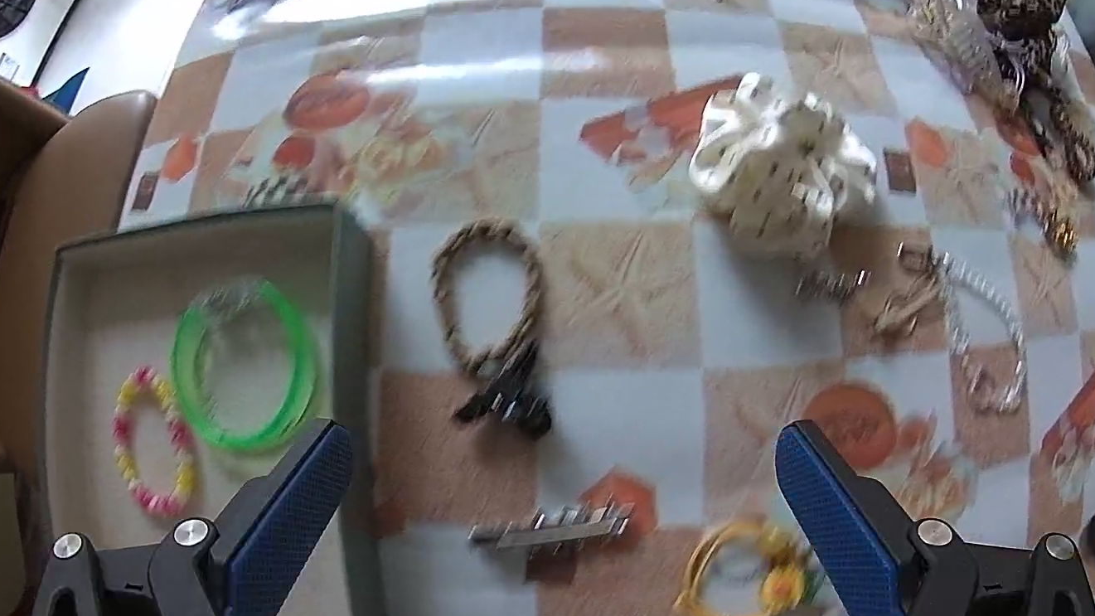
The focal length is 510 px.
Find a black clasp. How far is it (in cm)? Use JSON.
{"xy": [510, 396], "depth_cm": 18.6}
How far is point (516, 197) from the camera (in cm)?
22.3
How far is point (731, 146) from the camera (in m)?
0.193
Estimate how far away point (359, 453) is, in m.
0.184
